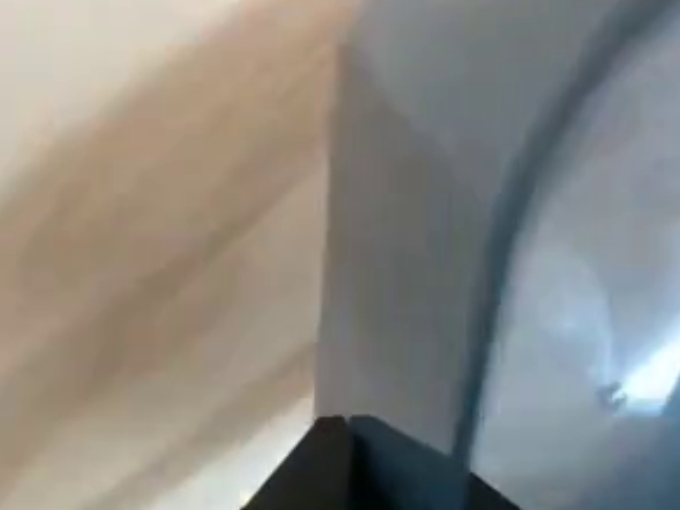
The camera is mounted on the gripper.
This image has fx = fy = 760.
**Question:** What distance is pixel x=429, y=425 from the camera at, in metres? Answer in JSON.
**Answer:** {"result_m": 0.248}

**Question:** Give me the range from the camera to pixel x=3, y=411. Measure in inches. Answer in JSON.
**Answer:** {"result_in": 7.3}

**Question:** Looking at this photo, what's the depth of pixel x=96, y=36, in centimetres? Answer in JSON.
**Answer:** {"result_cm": 17.3}

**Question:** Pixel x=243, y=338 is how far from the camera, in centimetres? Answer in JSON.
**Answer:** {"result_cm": 21.2}

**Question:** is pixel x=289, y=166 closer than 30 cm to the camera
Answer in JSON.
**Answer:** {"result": true}

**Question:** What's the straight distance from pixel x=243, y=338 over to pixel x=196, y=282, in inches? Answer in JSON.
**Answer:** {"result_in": 0.9}

